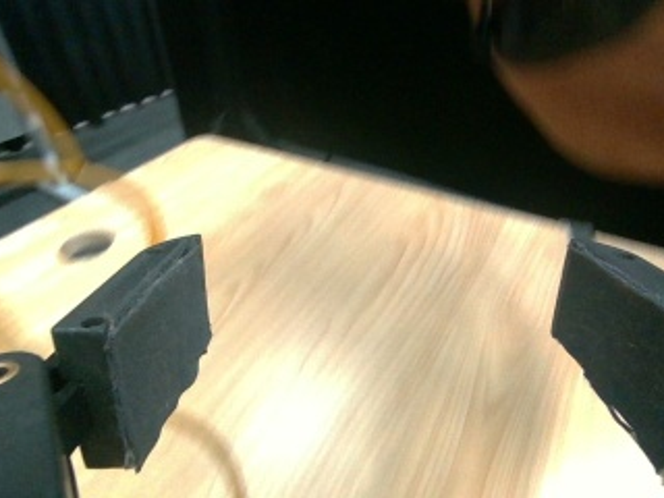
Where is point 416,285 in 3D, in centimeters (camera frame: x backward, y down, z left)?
(-38.6, 3.1, -7.2)

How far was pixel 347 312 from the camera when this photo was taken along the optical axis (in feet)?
1.190

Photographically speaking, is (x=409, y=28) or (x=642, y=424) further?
(x=409, y=28)

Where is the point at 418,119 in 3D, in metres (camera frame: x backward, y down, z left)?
(-1.262, -0.365, -0.243)

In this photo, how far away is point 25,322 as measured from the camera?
0.362 metres

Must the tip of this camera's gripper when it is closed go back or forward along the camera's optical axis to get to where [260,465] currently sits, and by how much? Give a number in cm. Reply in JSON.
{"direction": "forward", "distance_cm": 15.1}

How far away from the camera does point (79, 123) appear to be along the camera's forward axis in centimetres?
217.7

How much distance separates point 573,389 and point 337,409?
160mm

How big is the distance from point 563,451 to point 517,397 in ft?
0.133

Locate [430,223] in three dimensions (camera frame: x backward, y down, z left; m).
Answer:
(-0.461, -0.027, -0.101)

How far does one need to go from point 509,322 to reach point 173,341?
31.7cm

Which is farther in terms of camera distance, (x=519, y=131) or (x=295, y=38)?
(x=295, y=38)

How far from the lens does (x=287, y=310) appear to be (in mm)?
366

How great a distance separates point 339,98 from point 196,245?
138.8 cm

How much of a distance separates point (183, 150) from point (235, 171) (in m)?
0.100

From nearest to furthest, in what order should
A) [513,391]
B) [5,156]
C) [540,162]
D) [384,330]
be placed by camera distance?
[513,391], [384,330], [540,162], [5,156]

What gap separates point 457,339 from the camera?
33.7cm

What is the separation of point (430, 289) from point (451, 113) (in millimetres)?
925

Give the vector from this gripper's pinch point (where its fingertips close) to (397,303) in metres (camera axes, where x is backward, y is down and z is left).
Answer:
(-0.255, 0.037, -0.042)

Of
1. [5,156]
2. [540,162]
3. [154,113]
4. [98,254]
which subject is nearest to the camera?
[98,254]

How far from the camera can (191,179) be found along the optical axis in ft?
1.781

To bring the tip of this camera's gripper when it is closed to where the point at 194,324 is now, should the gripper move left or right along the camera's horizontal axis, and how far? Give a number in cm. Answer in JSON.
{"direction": "left", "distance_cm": 4.0}

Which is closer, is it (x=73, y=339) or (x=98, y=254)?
(x=73, y=339)

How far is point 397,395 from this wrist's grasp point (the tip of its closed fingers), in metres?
0.210

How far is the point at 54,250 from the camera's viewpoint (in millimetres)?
437

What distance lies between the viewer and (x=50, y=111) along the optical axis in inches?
80.56

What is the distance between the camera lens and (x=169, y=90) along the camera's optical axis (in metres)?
2.512
